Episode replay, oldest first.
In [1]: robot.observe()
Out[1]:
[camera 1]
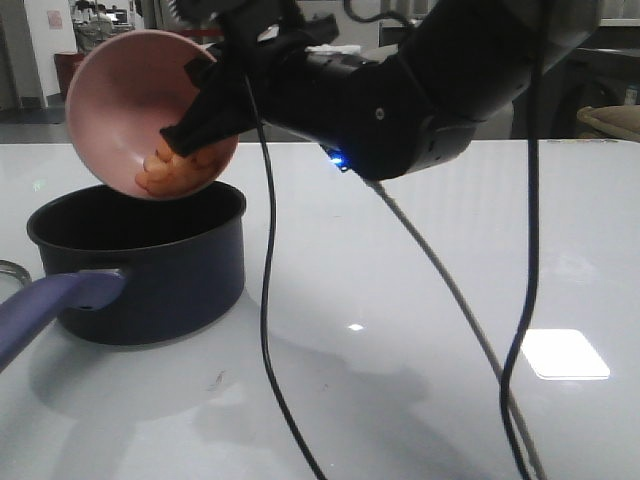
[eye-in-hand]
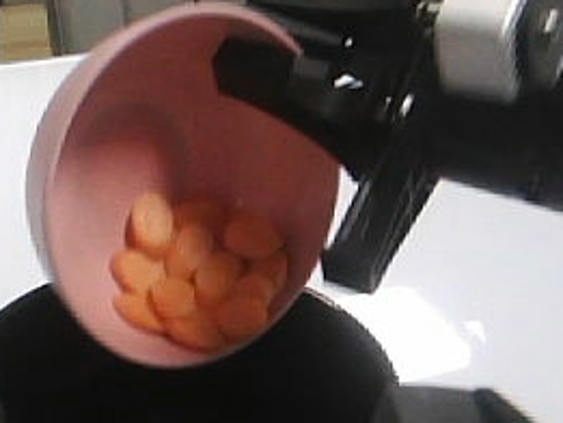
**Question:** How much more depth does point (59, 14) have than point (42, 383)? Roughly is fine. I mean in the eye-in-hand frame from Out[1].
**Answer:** Just about 80 cm.

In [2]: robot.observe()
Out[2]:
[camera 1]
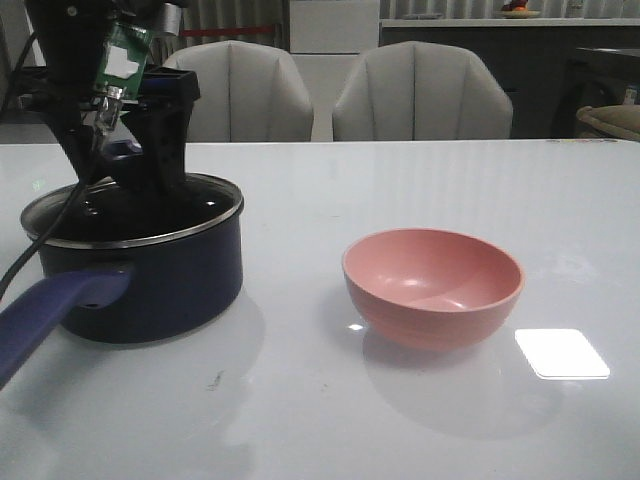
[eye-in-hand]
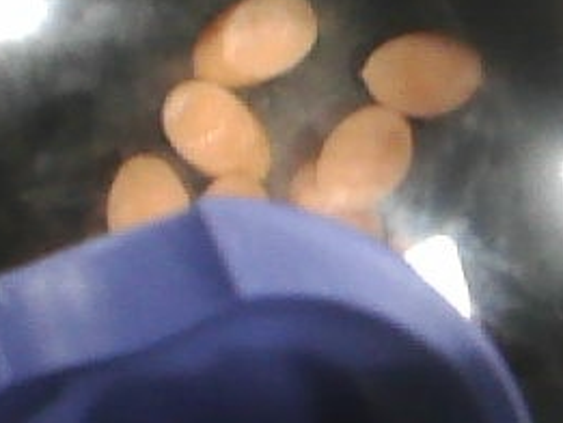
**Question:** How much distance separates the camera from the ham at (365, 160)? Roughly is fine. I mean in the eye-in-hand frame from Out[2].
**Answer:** It's 22 cm away.

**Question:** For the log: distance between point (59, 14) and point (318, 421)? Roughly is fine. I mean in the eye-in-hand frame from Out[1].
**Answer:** My estimate is 91 cm.

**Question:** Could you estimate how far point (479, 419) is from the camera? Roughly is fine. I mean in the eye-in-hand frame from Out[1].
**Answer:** The camera is 11 cm from point (479, 419).

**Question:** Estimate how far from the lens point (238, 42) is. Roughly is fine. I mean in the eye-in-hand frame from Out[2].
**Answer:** 21 cm, roughly.

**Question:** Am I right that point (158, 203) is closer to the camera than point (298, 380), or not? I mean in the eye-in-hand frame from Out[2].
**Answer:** No.

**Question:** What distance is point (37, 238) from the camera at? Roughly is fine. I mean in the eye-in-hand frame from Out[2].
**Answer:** Roughly 22 cm.

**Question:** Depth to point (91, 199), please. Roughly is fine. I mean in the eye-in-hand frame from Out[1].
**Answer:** 39 cm, roughly.

